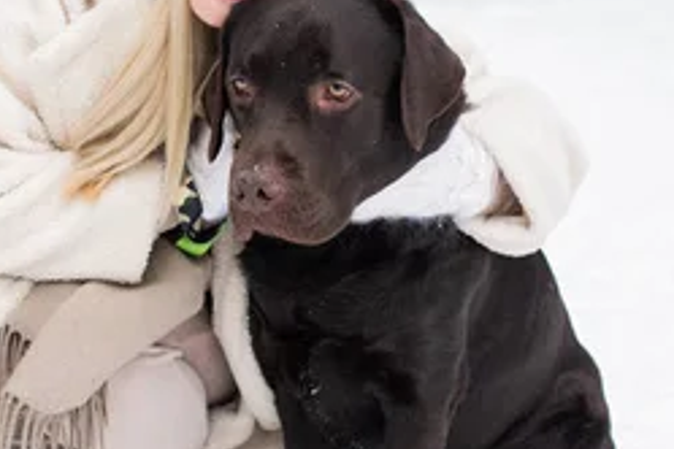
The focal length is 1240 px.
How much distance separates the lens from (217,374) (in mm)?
2762

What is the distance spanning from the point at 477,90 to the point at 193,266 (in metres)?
0.71

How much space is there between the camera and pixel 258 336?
2.49m

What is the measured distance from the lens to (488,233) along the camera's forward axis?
7.99ft

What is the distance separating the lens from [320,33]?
2057 mm

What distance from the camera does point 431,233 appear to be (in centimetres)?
233

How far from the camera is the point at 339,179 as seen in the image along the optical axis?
6.77 ft

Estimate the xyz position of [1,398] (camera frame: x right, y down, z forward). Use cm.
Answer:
(-68, 36, 249)

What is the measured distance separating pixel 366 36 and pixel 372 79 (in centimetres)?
8

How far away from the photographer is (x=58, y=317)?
2.43m

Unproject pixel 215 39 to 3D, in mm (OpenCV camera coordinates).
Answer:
(-244, -371, 2453)

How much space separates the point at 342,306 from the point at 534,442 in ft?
2.18

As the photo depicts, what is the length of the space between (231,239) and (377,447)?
51 cm

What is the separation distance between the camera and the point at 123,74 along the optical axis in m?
2.45

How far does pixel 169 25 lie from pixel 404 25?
528mm

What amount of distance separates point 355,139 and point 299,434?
0.72 metres

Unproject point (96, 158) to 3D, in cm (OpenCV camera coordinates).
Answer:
(-48, -13, 242)

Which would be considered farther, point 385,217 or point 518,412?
point 518,412

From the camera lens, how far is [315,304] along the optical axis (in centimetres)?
227
